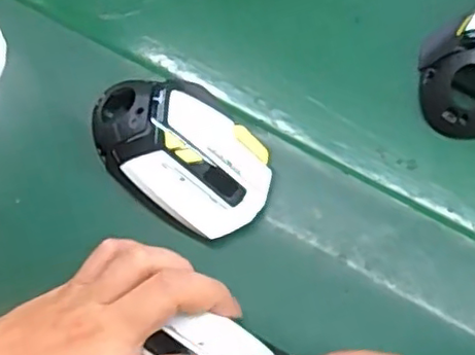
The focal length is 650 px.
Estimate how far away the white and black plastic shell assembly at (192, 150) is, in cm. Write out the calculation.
Endpoints: (109, 87), (253, 221)
True span ≈ 11.5 cm
Apparent span = √((253 − 109)² + (221 − 87)²) = 197 px
Depth = focal length × true span / apparent span = 650 × 11.5 / 197 = 37.9 cm
